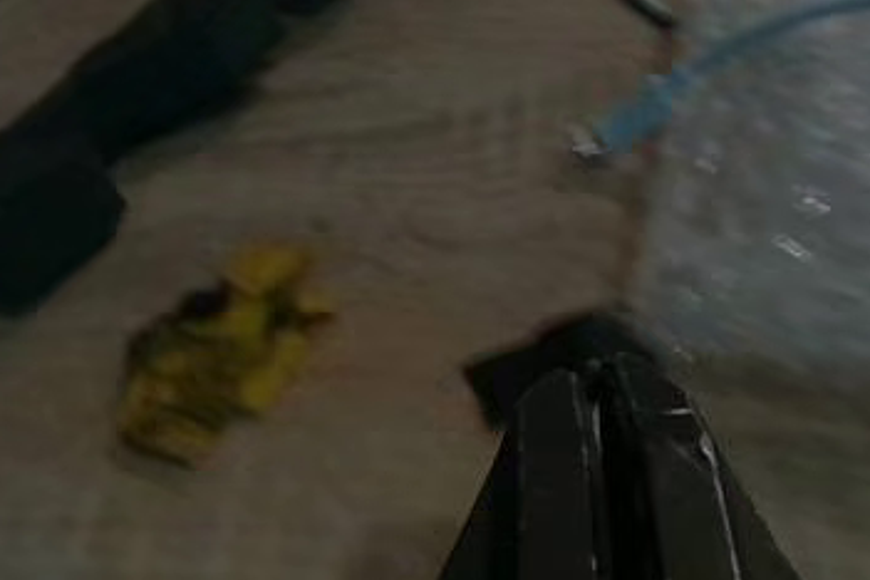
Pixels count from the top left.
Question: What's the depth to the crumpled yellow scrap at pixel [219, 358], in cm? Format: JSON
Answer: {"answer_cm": 17.8}

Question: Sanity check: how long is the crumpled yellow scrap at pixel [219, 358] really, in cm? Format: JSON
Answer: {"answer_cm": 4.5}

